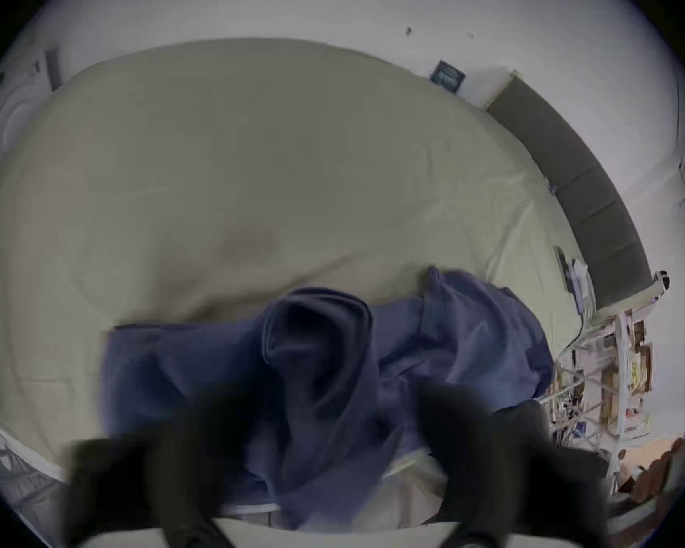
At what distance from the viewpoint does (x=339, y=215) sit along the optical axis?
0.696 ft

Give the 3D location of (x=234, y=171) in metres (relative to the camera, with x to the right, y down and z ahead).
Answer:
(-0.106, -0.102, 0.192)

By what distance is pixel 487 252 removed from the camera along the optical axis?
0.948 feet

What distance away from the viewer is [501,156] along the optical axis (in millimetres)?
509

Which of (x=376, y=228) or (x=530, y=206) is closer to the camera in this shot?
(x=376, y=228)

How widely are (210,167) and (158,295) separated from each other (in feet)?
0.443

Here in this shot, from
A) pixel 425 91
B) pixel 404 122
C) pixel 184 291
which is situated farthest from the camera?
pixel 425 91

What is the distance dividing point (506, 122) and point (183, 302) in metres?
1.334

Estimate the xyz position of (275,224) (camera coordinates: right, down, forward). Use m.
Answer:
(-0.058, -0.043, 0.186)

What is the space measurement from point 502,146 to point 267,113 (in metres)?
0.765

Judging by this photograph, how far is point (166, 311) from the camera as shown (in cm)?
13.0

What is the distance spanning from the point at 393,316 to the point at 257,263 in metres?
0.116

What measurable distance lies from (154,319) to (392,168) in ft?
0.994

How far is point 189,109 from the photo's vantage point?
20.8 cm

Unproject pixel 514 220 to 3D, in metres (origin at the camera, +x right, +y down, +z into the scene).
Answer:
(0.359, -0.115, 0.377)

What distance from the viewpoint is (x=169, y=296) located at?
134mm

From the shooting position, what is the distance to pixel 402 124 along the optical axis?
347mm

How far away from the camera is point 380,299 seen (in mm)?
195

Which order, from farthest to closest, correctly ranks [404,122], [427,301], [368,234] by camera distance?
[404,122] → [368,234] → [427,301]

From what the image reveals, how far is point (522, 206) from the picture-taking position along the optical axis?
0.425m

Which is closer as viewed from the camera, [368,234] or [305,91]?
[368,234]

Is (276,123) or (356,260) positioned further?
(276,123)

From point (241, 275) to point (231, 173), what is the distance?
0.360 feet
